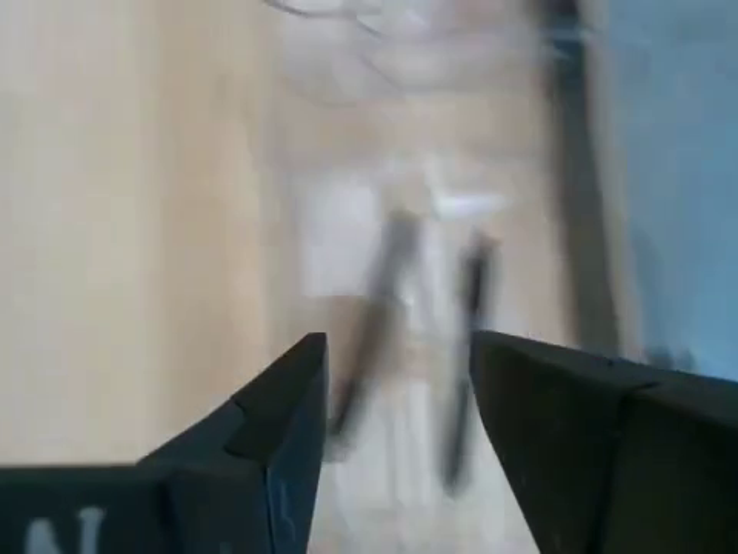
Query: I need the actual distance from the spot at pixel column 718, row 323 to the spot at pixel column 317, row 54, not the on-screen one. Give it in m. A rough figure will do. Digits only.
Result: 0.29
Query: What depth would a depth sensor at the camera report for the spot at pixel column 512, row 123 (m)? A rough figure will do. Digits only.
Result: 0.31
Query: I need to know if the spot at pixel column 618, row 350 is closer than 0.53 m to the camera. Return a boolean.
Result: true
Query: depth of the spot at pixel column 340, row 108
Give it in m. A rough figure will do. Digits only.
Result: 0.30
